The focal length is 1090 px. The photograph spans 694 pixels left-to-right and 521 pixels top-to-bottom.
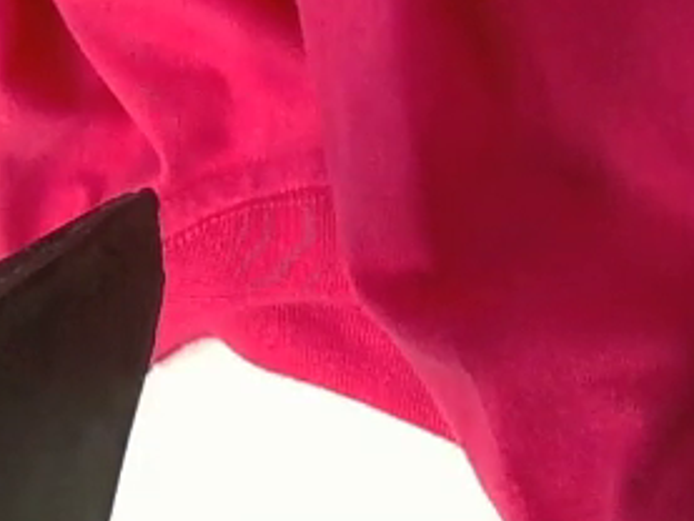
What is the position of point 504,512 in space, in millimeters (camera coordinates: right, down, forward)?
(24, 37, 164)

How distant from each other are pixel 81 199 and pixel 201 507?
80mm

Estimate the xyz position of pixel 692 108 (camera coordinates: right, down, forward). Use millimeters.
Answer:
(45, -20, 137)

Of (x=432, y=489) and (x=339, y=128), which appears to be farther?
(x=432, y=489)

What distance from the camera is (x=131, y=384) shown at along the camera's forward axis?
5.74 inches

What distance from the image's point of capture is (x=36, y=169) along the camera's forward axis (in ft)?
0.731

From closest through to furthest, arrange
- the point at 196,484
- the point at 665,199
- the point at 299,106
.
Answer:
the point at 665,199
the point at 299,106
the point at 196,484

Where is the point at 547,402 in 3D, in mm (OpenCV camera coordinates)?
(28, 20, 153)

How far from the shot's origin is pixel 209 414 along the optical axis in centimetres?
24.7

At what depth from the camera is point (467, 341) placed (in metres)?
0.155

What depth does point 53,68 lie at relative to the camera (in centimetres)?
20.7

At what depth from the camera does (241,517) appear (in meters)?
0.252

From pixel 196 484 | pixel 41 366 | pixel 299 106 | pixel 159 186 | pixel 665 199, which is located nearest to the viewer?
pixel 41 366

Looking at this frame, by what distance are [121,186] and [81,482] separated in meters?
0.101

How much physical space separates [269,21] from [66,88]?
0.049m

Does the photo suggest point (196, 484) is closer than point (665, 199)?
No

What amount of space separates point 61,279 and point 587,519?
0.265 ft

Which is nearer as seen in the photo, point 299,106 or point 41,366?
point 41,366

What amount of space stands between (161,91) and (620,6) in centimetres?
9.0

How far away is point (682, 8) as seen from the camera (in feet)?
0.442

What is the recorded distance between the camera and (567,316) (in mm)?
150

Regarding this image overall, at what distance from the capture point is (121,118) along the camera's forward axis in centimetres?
21.2
